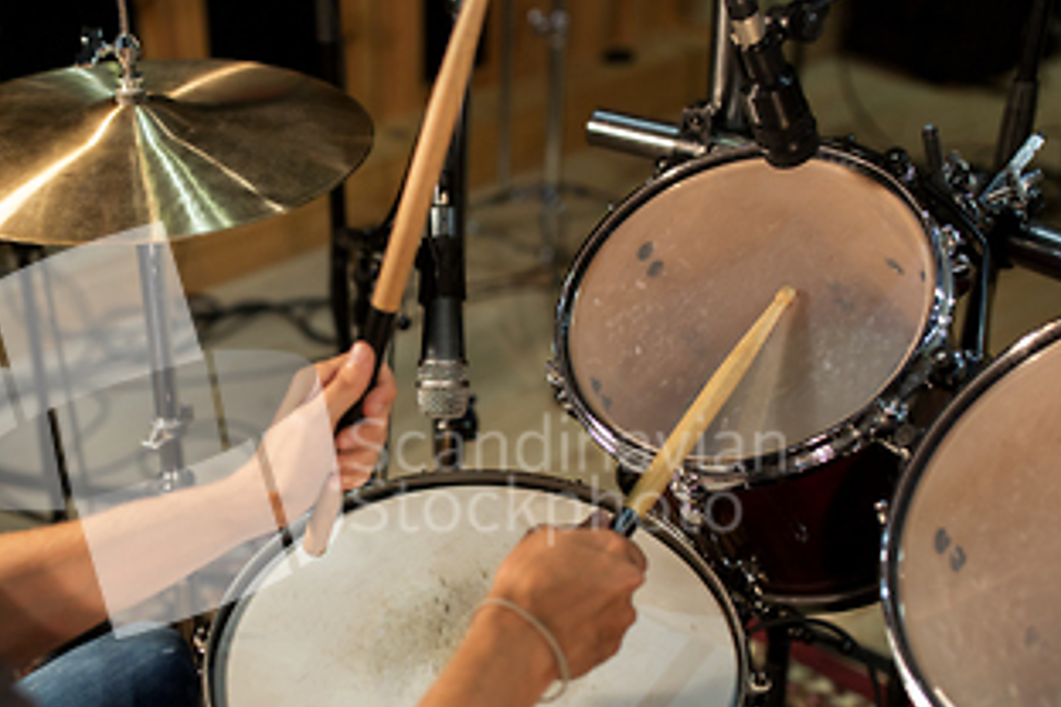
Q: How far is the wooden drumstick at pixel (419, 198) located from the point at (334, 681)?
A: It's about 34.2 centimeters.
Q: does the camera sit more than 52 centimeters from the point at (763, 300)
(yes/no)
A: yes
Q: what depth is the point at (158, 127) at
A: About 131.2 centimeters from the camera.
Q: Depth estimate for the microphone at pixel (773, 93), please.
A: Somewhere near 106.6 centimeters.
